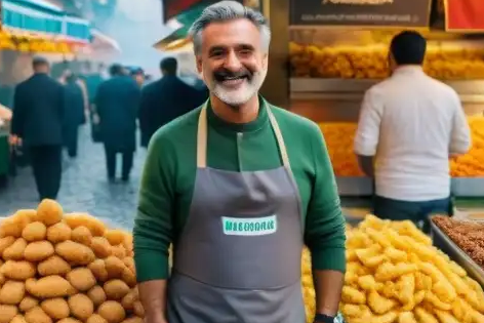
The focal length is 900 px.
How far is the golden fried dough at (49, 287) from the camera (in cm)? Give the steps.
Edges: (25, 290), (71, 284)
Real span ≈ 18.3 cm
Span in pixels = √((71 - 25)² + (290 - 284)²) = 46 px
Depth = focal length × real span / span in pixels = 900 × 18.3 / 46 = 358.0 cm
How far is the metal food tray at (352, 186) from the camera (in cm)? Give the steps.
Edges: (337, 187), (373, 186)
Real span ≈ 27.8 cm
Span in pixels = √((373 - 337)² + (187 - 186)²) = 36 px
Depth = focal length × real span / span in pixels = 900 × 27.8 / 36 = 695.0 cm
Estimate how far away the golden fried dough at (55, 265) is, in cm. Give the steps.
Edges: (37, 267), (70, 265)
Real span ≈ 13.5 cm
Span in pixels = √((70 - 37)² + (267 - 265)²) = 33 px
Depth = focal length × real span / span in pixels = 900 × 13.5 / 33 = 368.2 cm
